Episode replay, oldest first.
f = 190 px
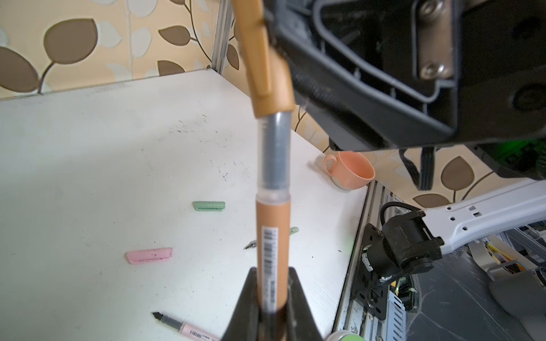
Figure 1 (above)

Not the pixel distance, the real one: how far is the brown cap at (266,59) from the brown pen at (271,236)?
0.050 m
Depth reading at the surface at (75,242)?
0.267 m
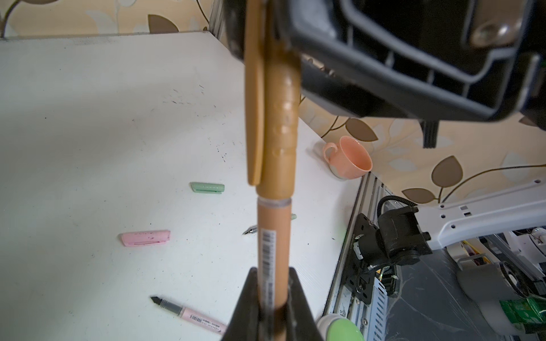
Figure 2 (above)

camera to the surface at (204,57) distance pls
0.571 m
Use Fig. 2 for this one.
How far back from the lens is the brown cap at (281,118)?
0.054 m
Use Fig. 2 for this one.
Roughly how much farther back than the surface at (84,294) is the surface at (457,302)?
0.299 m
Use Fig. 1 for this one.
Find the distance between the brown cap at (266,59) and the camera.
0.052 m
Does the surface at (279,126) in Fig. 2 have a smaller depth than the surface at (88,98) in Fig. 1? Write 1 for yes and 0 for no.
1
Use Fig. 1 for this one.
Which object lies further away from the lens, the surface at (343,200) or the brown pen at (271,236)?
The surface at (343,200)
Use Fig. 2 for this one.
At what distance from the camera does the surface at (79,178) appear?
0.273 m
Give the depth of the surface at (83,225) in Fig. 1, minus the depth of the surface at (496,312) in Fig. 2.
-0.240 m
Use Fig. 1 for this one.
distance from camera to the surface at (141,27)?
0.502 m
